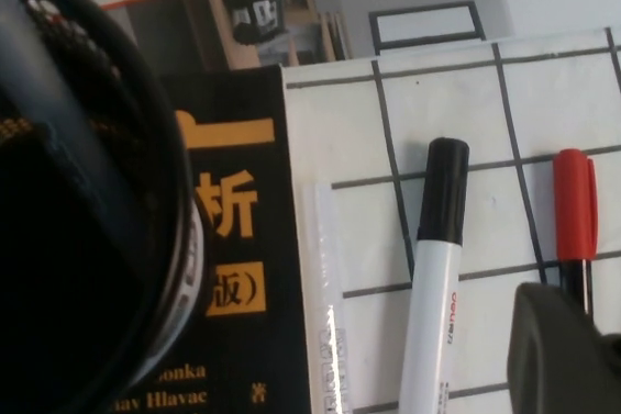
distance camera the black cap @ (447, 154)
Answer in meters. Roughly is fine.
0.24m

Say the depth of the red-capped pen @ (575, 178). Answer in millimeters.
243mm

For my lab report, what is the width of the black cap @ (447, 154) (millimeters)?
14mm

